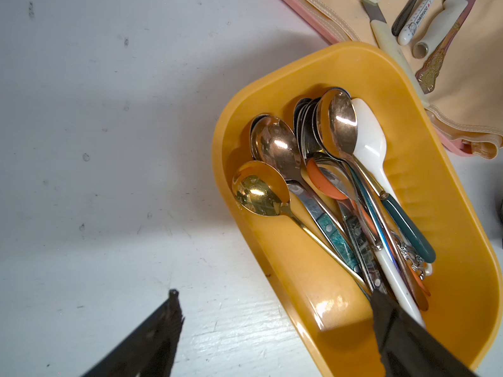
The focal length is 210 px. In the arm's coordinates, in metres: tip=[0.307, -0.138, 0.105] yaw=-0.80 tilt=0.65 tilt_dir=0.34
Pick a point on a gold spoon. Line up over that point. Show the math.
Gold spoon: pixel (260, 189)
Going straight down, the gripper lands at: (244, 259)
Gap right in the image ~ 0.006 m
Gap up in the image ~ 0.054 m
Image right, in the arm's axes = (cos(yaw), sin(yaw)) = (cos(-0.80), sin(-0.80)) = (0.697, -0.717)
Image up, in the arm's axes = (-sin(yaw), cos(yaw)) = (0.717, 0.697)
Move = gap right * image right + gap up * image up = 0.006 * (0.697, -0.717) + 0.054 * (0.717, 0.697) = (0.043, 0.033) m
New position = tip + move = (0.307, -0.138) + (0.043, 0.033) = (0.350, -0.105) m
Length of the move = sqrt(0.043**2 + 0.033**2) = 0.054 m
Lined up already (within 0.02 m)? 0.054 >= 0.02, so no
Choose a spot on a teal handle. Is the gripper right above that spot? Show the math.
Teal handle: pixel (411, 232)
Going straight down, the gripper lands at: (244, 259)
Gap right in the image ~ 0.157 m
Gap up in the image ~ 0.018 m
Image right, in the arm's axes = (cos(yaw), sin(yaw)) = (cos(-0.80), sin(-0.80)) = (0.697, -0.717)
Image up, in the arm's axes = (-sin(yaw), cos(yaw)) = (0.717, 0.697)
Move = gap right * image right + gap up * image up = 0.157 * (0.697, -0.717) + 0.018 * (0.717, 0.697) = (0.122, -0.100) m
New position = tip + move = (0.307, -0.138) + (0.122, -0.100) = (0.429, -0.238) m
Length of the move = sqrt(0.122**2 + (-0.100)**2) = 0.158 m
Lined up (within 0.02 m)? 0.158 >= 0.02, so no
